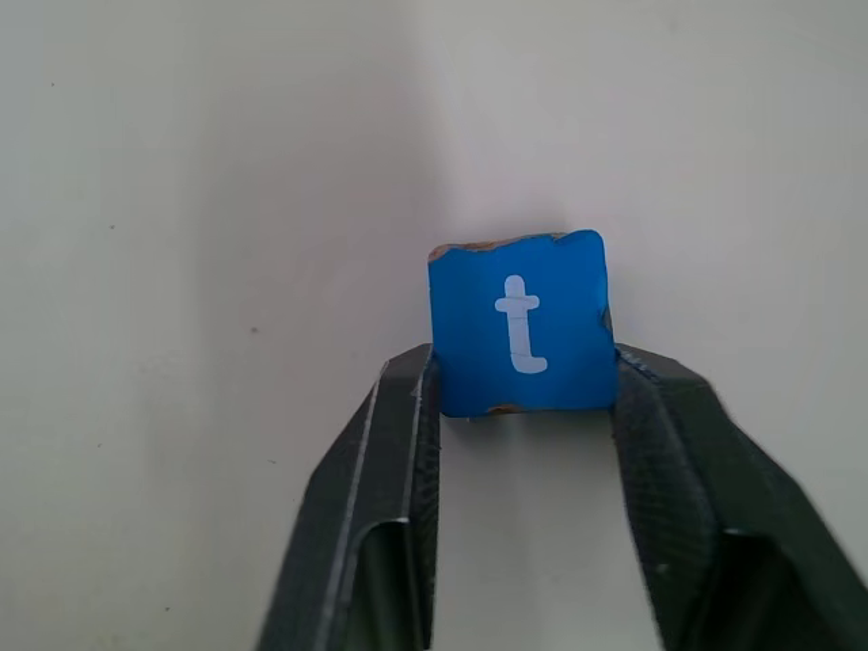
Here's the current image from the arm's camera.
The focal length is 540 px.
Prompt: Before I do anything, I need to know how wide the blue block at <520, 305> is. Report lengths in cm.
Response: About 3.1 cm.

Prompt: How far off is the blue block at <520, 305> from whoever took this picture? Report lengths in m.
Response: About 0.098 m.

